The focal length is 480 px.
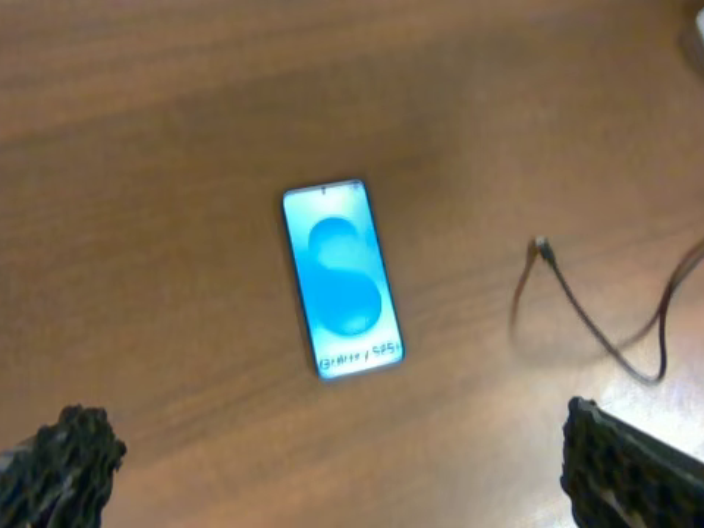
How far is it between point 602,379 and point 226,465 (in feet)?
1.112

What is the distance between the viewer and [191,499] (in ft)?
1.157

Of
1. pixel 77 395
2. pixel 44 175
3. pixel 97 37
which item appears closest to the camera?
pixel 77 395

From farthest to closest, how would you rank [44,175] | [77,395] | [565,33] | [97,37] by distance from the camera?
[565,33], [97,37], [44,175], [77,395]

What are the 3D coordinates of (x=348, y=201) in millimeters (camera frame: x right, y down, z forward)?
(-4, -53, 410)

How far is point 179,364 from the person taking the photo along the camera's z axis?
368 mm

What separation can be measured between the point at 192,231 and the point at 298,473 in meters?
0.211

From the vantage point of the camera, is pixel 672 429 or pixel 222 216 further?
pixel 672 429

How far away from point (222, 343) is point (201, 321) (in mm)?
24

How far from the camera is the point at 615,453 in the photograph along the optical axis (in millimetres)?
80

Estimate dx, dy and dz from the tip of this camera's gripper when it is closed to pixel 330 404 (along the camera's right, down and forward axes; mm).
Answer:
(-15, 80, 291)

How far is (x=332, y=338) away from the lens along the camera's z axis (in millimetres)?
389

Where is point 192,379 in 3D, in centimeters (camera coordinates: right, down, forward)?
(-12.4, 9.0, 36.8)

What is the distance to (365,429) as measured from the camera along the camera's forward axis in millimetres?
388

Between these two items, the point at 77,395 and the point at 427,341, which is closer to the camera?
the point at 77,395

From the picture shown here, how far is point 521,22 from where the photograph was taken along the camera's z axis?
1.617 ft

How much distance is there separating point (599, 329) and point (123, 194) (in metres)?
0.438

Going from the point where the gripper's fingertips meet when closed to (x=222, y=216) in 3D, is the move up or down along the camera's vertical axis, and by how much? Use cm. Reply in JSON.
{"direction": "up", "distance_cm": 7.4}

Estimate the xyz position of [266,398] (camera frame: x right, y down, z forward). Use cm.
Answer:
(-6.8, 10.7, 37.7)

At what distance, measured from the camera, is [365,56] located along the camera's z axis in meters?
0.449

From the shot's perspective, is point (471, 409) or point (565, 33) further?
point (565, 33)

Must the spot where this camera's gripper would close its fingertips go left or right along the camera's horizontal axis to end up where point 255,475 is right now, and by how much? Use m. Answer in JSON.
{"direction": "left", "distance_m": 0.072}

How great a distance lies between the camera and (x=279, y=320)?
0.389 m

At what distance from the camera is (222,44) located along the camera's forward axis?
0.422 m

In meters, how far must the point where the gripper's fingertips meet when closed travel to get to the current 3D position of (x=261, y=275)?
0.308

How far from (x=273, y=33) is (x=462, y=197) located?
0.230 metres

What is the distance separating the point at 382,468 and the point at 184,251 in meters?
0.238
